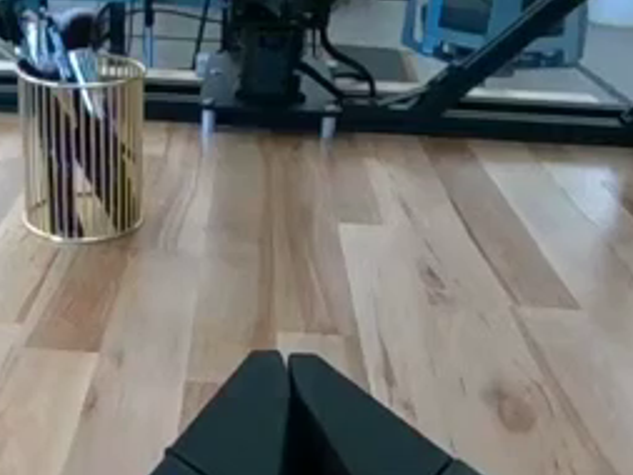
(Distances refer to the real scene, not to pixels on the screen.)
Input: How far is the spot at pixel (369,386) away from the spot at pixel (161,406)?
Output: My estimate is 10.1 centimeters.
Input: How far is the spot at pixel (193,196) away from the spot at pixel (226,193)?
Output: My estimate is 2.5 centimeters.
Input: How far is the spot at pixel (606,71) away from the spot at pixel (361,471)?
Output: My estimate is 354.3 centimeters.
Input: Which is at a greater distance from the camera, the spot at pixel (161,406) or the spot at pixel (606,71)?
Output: That would be the spot at pixel (606,71).
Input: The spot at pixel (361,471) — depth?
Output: 7.4 centimeters.
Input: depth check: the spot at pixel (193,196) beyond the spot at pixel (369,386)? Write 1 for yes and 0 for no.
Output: 1
